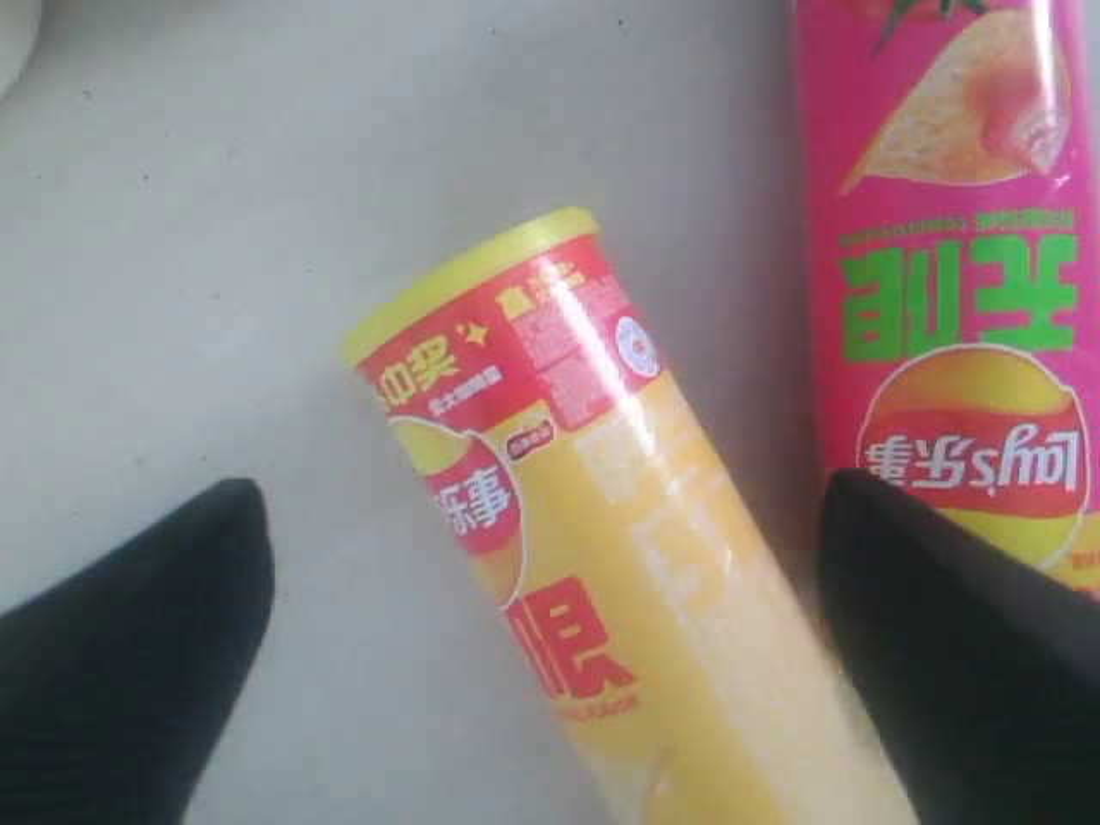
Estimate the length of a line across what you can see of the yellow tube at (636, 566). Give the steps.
Real span ≈ 5.6 cm
Edges: (514, 633), (745, 508)
Span in pixels = √((745 - 514)² + (633 - 508)²) = 263 px
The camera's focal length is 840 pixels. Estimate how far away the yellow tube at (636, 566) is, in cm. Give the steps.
Distance = focal length × real span / span in pixels = 840 × 5.6 / 263 = 17.9 cm
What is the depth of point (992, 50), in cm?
18.2
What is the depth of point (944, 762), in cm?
8.5
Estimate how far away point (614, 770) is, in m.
0.177
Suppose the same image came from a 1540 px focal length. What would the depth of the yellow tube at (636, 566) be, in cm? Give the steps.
Distance = focal length × real span / span in pixels = 1540 × 5.6 / 263 = 32.8 cm
